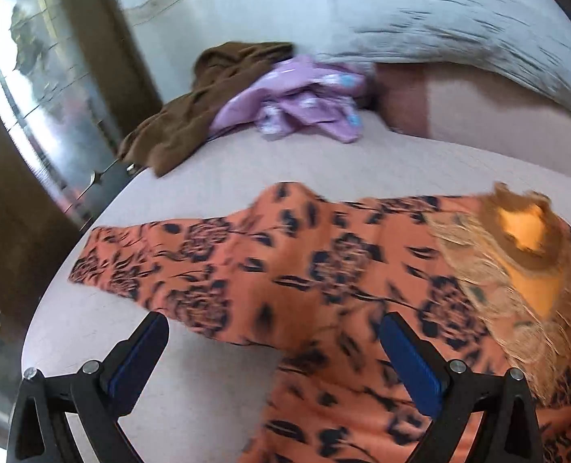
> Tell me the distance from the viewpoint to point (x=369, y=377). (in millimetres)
154 mm.
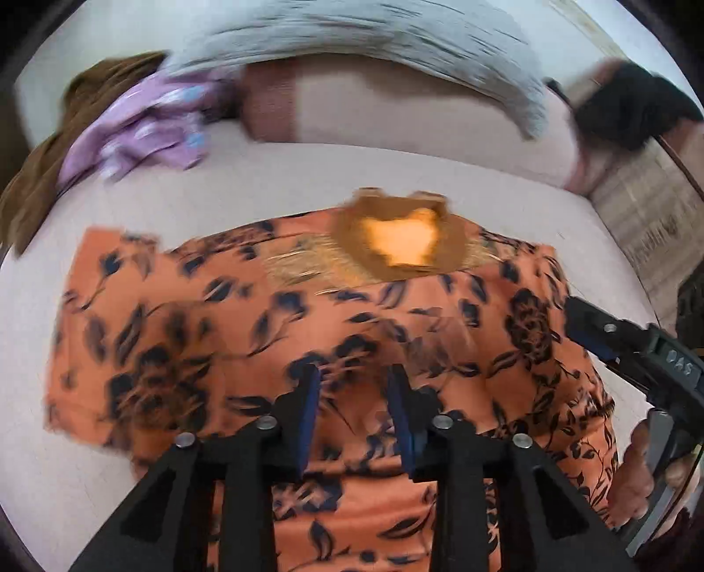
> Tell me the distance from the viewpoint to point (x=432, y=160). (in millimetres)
391 mm.
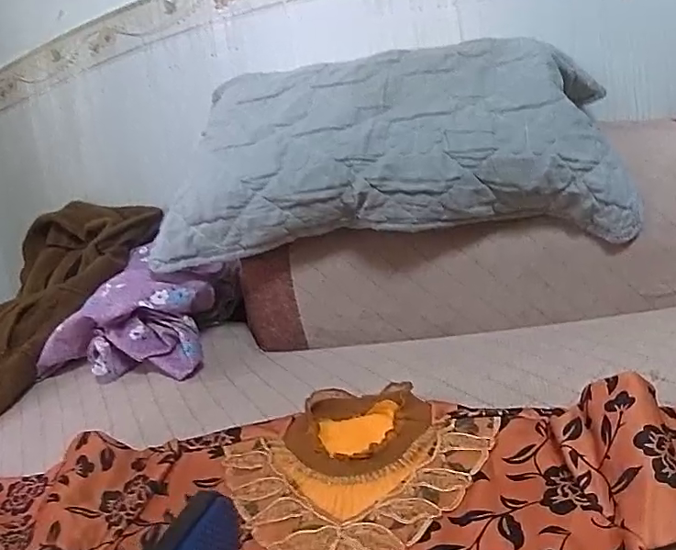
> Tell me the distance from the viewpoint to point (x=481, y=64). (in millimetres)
782 mm.
